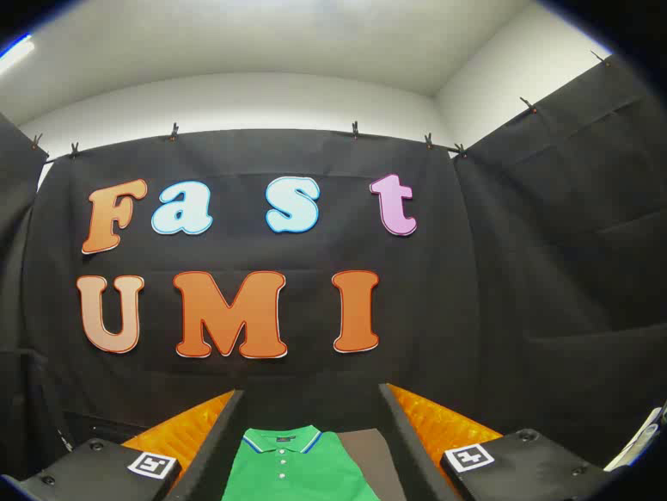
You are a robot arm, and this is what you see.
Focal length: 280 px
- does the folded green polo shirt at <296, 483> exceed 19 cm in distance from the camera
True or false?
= True
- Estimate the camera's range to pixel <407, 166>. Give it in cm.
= 131
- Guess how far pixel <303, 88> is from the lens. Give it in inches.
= 87
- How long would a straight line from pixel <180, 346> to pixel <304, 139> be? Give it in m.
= 1.17
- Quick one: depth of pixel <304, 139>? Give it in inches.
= 50
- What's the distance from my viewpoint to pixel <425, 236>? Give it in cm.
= 118
